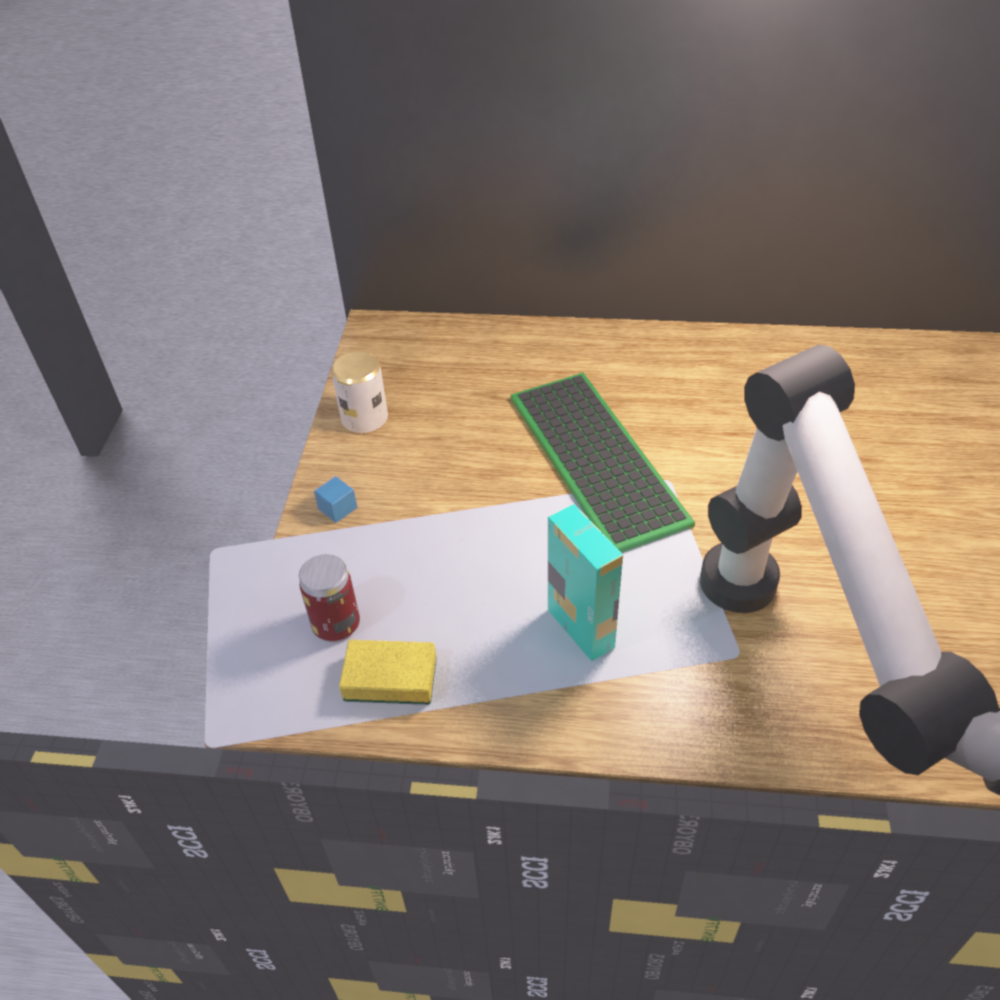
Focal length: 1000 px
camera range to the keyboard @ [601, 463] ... 4.9 feet.
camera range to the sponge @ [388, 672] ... 4.0 feet.
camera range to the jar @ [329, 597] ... 4.0 feet.
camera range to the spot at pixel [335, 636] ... 4.2 feet.
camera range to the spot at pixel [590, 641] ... 4.1 feet.
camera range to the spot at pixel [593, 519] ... 4.6 feet.
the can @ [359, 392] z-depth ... 4.9 feet.
